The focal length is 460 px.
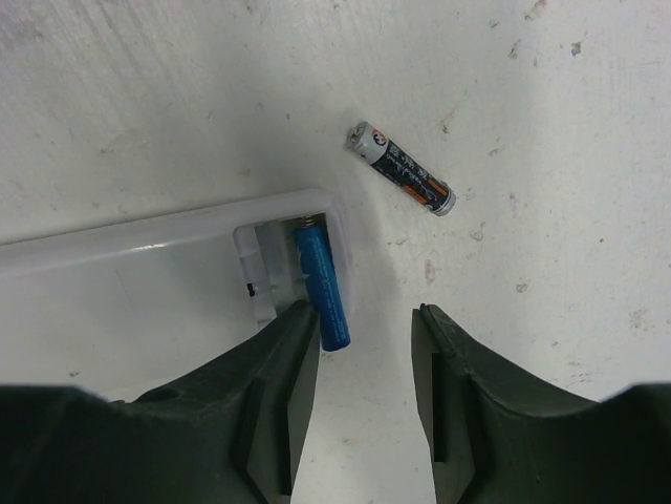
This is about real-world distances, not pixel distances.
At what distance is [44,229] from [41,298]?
22mm

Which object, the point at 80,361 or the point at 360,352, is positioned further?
the point at 360,352

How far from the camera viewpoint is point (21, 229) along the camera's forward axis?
0.475 feet

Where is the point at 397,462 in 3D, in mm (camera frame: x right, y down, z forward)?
(33, 109, 233)

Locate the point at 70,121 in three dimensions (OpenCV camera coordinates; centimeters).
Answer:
(-7.3, -3.6, 13.1)

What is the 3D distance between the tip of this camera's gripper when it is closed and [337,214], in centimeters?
3.2

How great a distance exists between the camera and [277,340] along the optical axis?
0.104 m

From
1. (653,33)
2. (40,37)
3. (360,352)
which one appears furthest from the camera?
(360,352)

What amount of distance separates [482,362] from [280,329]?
0.049 meters

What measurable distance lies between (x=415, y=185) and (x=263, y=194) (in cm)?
5.0

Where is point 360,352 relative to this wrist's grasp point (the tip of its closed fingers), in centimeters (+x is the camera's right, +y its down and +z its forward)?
(0.1, 2.4, 4.2)

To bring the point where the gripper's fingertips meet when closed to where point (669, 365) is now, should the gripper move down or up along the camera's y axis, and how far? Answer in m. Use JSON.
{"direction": "down", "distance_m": 0.045}

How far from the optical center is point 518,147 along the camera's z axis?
156 millimetres

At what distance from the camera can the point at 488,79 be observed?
14.3 centimetres

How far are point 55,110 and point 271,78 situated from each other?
0.059m

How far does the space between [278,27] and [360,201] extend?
59 mm

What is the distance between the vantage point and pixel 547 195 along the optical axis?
168 millimetres

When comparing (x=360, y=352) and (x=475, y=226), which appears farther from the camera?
(x=360, y=352)

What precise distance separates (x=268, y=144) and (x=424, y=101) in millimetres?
51

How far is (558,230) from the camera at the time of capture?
17.7 centimetres

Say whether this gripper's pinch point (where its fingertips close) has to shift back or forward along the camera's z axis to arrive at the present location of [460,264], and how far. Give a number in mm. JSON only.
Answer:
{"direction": "forward", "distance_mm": 28}

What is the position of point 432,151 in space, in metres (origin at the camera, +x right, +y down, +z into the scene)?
(0.033, -0.034, 0.152)

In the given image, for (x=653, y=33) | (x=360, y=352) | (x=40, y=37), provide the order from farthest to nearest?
(x=360, y=352), (x=653, y=33), (x=40, y=37)

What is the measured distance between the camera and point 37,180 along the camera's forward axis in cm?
13.8

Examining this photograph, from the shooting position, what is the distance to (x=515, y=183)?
163mm

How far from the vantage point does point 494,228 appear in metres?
0.171

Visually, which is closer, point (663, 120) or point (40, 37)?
point (40, 37)
